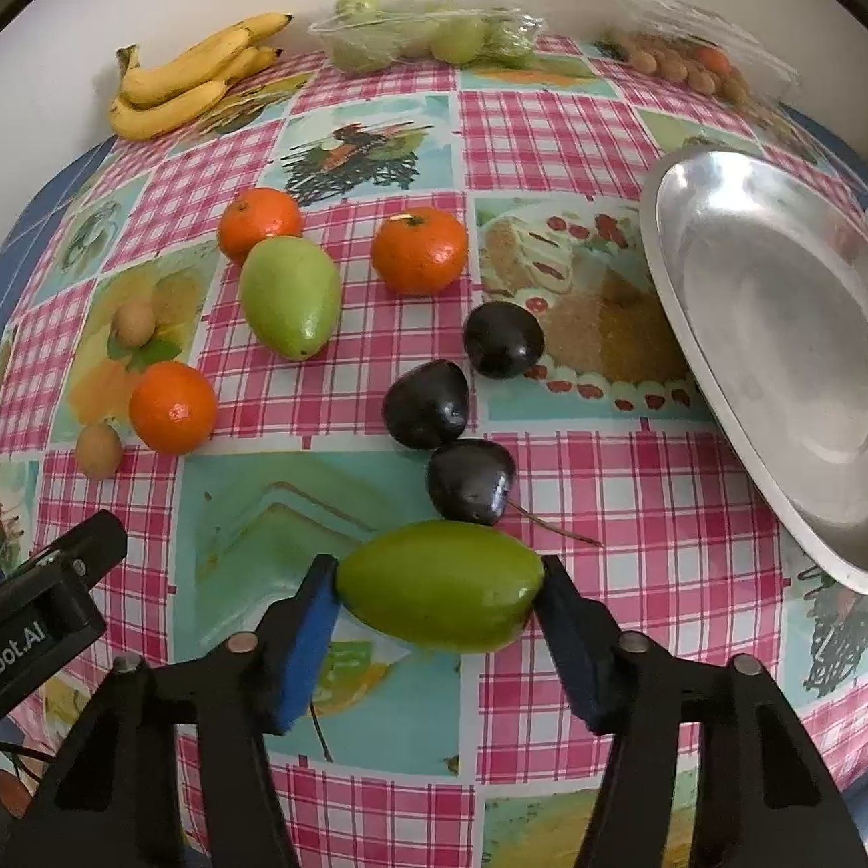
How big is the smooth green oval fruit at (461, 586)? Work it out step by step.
Physical size ≈ 5.1 cm
Opposite edges: (339, 564), (532, 600)
Size in pixels = √((532 - 339)² + (600 - 564)²) = 196 px
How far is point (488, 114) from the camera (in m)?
0.183
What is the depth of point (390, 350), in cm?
14.8
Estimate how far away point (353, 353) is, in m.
0.149
